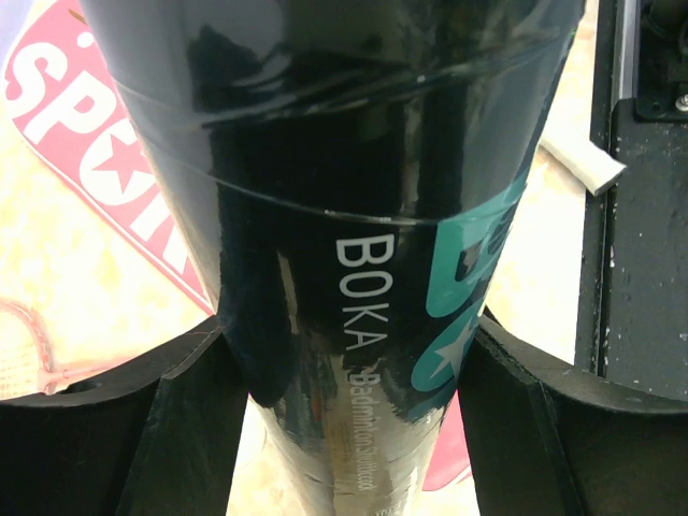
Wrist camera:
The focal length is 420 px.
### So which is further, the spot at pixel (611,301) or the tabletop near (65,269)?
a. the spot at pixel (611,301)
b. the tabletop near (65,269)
b

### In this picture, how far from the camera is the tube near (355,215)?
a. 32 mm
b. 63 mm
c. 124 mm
b

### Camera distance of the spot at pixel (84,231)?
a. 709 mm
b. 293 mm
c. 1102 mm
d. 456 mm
d

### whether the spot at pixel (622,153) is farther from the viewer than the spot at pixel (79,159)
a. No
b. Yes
a

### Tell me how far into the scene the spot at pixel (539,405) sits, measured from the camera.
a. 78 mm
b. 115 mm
a

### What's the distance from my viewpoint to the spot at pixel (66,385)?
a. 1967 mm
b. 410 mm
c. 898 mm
b

